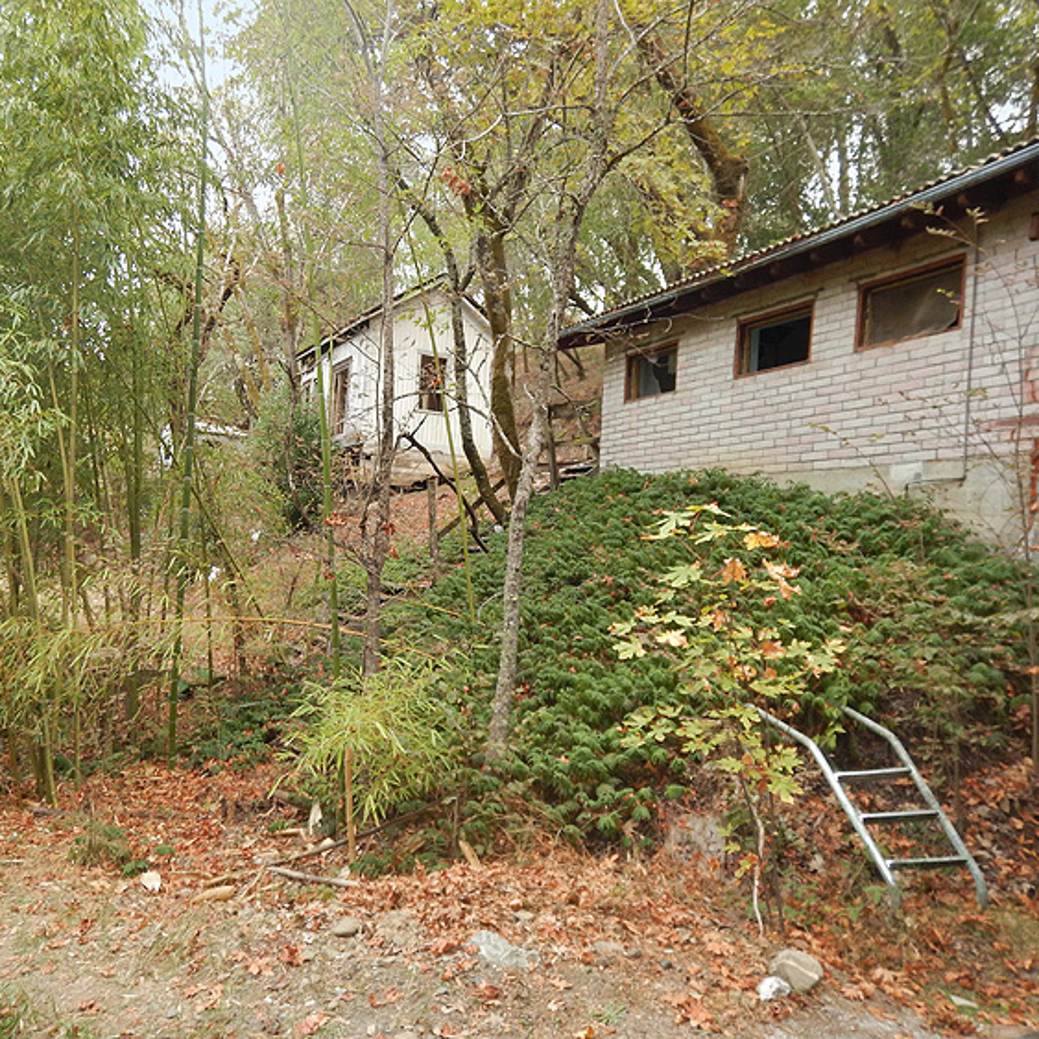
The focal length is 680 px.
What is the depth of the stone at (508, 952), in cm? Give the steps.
Endpoints: (470, 938), (533, 967)
Real size: about 26.8 cm
Size in pixels = sqrt((533 - 470)^2 + (967 - 938)^2) = 69 px
Depth = focal length * real size / size in pixels = 680 * 26.8 / 69 = 264.1 cm
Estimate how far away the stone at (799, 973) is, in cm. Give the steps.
Endpoints: (776, 954), (816, 983)
Real size: about 17.6 cm
Size in pixels = sqrt((816 - 776)^2 + (983 - 954)^2) = 49 px
Depth = focal length * real size / size in pixels = 680 * 17.6 / 49 = 244.2 cm
